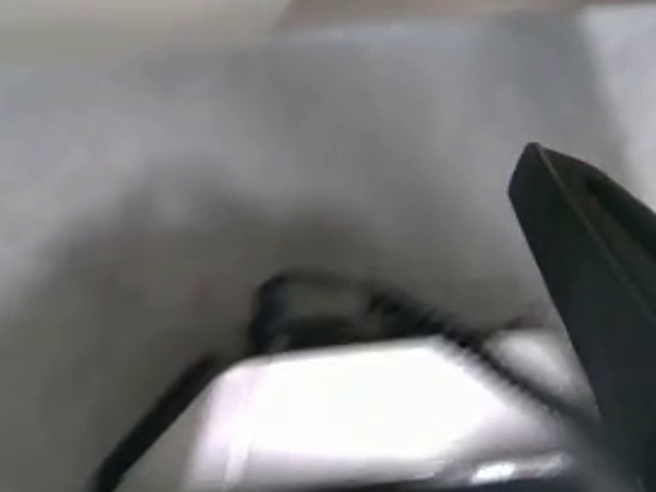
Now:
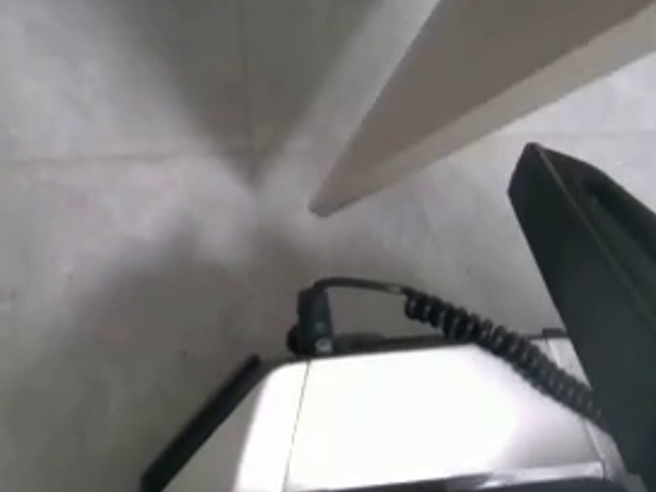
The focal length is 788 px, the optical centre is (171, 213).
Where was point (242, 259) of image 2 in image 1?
hidden
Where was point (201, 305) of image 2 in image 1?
hidden
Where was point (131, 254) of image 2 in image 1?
hidden
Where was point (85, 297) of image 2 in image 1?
hidden
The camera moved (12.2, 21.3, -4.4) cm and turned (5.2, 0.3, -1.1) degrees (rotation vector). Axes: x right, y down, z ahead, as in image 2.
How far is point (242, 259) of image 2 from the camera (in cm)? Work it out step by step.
Match in image 1: hidden, so can't triangulate
Depth by eye ≈ 79.9 cm
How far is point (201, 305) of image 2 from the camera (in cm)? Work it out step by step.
Match in image 1: hidden, so can't triangulate
Depth by eye ≈ 78.9 cm
